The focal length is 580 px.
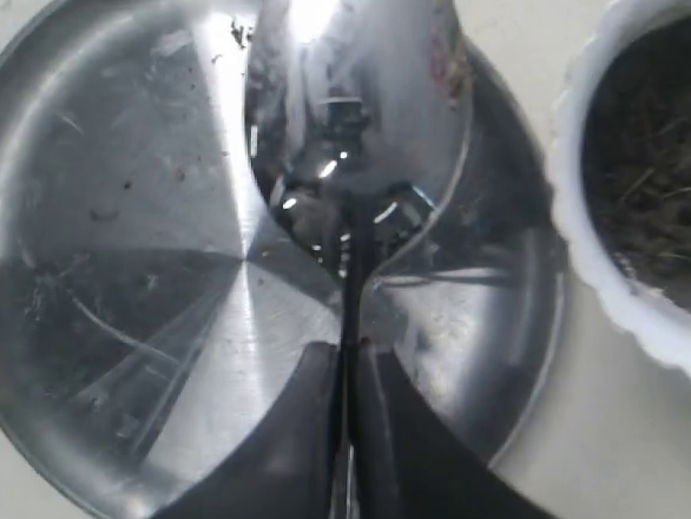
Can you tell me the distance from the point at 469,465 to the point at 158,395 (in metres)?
0.213

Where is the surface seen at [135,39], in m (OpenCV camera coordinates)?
(-0.090, -0.094, 0.247)

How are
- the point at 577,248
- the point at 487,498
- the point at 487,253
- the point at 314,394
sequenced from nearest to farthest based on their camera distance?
the point at 487,498
the point at 314,394
the point at 577,248
the point at 487,253

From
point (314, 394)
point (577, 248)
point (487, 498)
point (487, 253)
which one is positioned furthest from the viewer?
point (487, 253)

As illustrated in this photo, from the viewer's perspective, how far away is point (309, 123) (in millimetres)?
101

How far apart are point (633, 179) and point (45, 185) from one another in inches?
9.31

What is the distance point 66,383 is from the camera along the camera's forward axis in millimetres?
269

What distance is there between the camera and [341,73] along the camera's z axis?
0.320ft

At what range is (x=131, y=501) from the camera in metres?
0.265

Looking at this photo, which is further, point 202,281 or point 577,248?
point 202,281

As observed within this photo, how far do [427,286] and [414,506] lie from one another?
7.01 inches

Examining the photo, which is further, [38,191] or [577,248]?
[38,191]

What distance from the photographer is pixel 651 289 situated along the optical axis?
18.3 cm

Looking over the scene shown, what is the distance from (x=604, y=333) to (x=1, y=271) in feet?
0.864

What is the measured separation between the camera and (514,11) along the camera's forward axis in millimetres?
233

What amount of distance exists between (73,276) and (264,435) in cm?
21.1

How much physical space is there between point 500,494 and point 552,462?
7.79 inches

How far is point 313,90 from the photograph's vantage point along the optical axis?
0.099m

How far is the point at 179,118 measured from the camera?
0.248 meters

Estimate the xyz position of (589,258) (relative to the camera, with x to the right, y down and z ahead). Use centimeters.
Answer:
(6.4, 0.0, 15.4)

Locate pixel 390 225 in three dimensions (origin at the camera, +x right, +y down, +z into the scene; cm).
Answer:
(0.8, -0.6, 10.8)

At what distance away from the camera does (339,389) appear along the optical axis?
3.89 inches

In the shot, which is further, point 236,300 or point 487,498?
point 236,300
